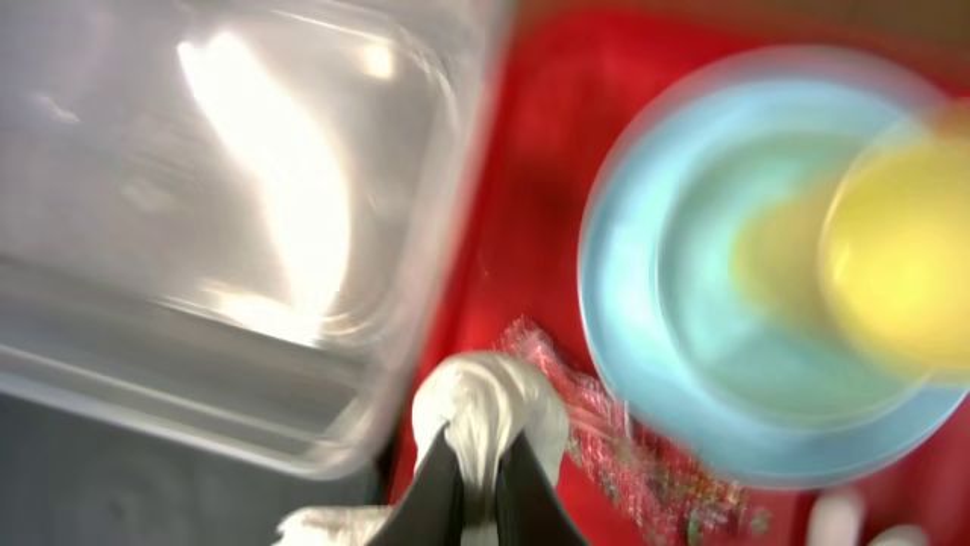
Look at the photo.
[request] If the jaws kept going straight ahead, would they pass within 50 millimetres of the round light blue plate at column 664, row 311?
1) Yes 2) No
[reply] 2) No
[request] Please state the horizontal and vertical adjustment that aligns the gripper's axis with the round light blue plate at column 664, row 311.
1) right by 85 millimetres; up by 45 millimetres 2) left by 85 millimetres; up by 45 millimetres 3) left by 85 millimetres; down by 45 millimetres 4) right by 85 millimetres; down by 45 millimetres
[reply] 4) right by 85 millimetres; down by 45 millimetres
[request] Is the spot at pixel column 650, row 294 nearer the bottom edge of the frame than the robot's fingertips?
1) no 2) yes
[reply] 1) no
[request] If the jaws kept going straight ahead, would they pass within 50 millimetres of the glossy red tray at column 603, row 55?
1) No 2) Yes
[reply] 1) No
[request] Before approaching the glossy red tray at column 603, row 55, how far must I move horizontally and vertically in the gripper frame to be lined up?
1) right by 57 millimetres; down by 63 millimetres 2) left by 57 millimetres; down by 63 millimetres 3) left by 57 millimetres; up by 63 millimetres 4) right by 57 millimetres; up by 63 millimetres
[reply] 4) right by 57 millimetres; up by 63 millimetres
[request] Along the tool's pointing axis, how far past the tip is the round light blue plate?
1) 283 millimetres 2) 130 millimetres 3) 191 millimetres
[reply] 2) 130 millimetres
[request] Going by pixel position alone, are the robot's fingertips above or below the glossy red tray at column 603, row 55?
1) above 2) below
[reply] 2) below
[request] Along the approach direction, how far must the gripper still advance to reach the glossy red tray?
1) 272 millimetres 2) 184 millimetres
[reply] 2) 184 millimetres
